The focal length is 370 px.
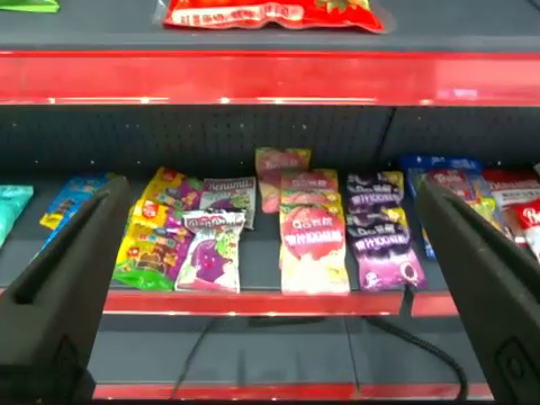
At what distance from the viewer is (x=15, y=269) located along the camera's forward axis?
2.015 ft

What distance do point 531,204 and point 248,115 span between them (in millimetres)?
544

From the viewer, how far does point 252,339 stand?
0.927m

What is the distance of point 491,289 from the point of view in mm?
92

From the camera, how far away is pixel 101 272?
0.096 metres

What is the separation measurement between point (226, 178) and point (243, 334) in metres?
0.419

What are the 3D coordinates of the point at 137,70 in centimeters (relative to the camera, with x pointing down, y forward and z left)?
(-10.2, 28.2, 10.2)

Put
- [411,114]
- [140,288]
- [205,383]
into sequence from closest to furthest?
[140,288] → [411,114] → [205,383]

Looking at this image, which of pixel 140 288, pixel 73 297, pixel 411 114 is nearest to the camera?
pixel 73 297

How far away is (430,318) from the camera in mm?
998

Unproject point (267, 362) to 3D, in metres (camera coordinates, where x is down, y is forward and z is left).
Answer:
(0.391, 0.898, 0.008)

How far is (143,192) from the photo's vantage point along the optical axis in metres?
0.713

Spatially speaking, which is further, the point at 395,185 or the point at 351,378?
the point at 351,378

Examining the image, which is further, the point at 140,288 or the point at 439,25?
the point at 140,288

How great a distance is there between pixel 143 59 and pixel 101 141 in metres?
0.498

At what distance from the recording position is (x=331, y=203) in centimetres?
68.0

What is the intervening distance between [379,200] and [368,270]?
0.154m

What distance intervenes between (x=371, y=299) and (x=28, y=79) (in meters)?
0.547

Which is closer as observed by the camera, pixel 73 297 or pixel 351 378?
pixel 73 297

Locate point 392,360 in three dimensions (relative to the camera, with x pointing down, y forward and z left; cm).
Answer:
(39.2, 93.0, -30.0)

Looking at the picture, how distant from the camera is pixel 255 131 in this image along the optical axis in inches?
28.18

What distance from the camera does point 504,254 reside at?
98 mm

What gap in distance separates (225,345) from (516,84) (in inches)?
32.07
